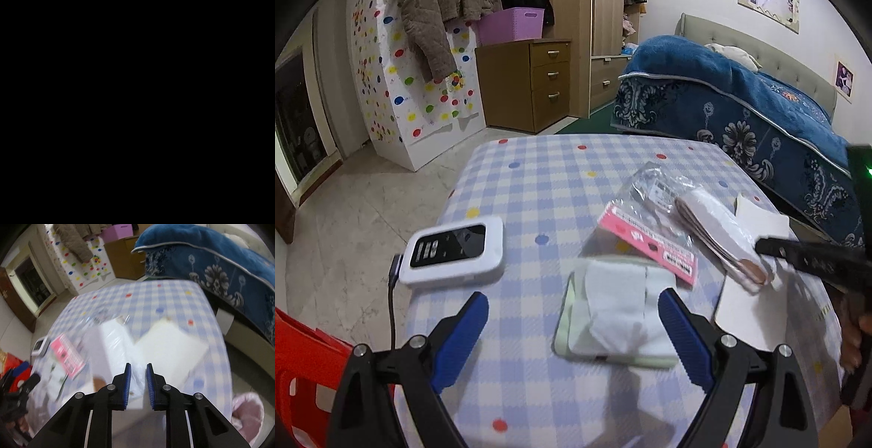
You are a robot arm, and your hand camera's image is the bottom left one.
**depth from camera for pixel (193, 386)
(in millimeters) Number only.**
106

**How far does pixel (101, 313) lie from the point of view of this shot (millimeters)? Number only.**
220

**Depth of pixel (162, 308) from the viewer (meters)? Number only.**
0.19

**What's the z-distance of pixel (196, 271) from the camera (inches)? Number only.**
11

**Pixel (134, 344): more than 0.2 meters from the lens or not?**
No.

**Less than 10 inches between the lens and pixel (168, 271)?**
No.

